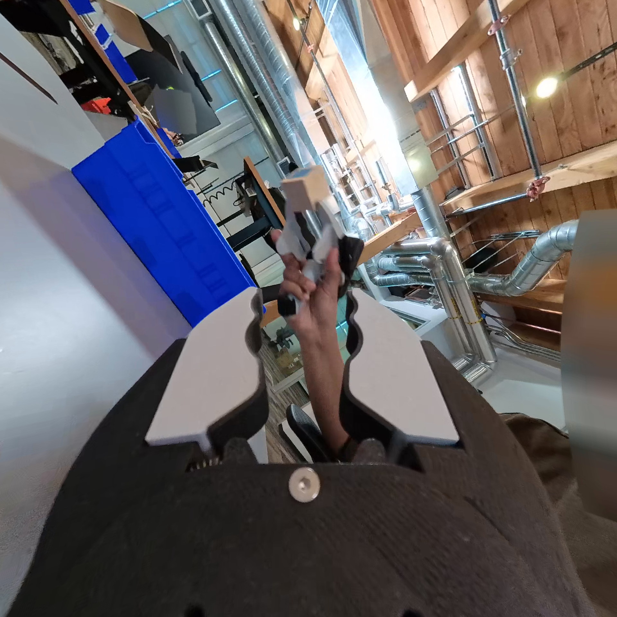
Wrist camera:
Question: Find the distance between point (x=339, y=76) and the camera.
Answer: ~3849 millimeters

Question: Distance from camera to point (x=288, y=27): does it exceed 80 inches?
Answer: yes

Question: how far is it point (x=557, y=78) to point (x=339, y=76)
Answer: ~2960 millimeters

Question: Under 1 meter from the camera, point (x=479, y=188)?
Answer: no

